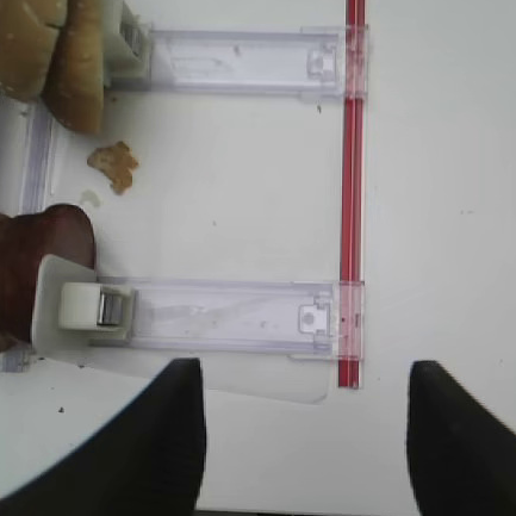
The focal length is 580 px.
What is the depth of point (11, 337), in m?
0.246
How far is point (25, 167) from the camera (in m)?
0.303
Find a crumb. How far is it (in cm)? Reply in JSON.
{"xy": [113, 165], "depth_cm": 30.1}
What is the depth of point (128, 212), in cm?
29.8
